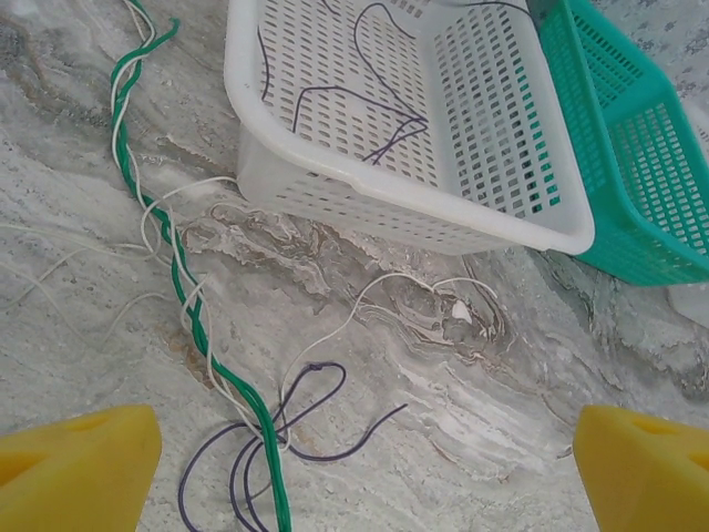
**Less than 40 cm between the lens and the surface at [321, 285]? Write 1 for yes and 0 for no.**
1

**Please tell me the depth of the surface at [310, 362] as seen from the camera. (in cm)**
Approximately 26.6 cm

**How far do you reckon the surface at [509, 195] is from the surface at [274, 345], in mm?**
Approximately 219 mm

